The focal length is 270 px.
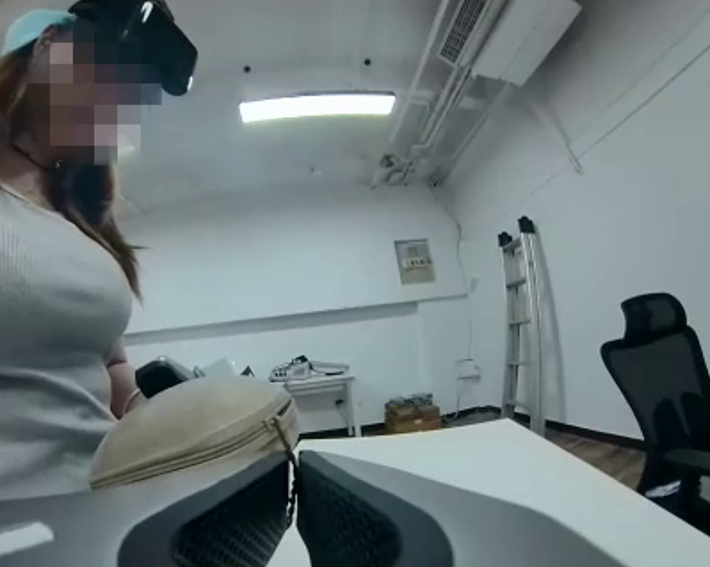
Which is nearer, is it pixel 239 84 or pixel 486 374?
pixel 239 84

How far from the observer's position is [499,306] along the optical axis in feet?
8.869

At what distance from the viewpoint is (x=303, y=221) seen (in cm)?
310.0

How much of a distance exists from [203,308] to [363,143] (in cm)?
254.0

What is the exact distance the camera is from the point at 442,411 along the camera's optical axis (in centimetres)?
282.0

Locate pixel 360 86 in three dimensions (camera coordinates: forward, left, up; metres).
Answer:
(2.264, -0.115, 1.803)

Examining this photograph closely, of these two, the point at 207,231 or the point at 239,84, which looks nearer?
the point at 239,84

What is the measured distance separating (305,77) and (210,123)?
0.970 metres

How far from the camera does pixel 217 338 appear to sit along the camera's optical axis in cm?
263.4

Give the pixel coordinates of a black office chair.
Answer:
[685, 400]

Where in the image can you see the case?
(187, 432)

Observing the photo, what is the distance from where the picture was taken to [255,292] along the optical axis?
2.797m

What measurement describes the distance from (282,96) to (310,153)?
1.151 meters

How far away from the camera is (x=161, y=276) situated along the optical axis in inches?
104.66

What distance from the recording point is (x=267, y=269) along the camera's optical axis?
9.460 ft

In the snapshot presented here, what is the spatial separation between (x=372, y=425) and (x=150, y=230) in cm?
356.0

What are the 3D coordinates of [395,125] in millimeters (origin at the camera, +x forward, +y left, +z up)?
(2411, -415, 1462)

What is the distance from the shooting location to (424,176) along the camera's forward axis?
135.18 inches
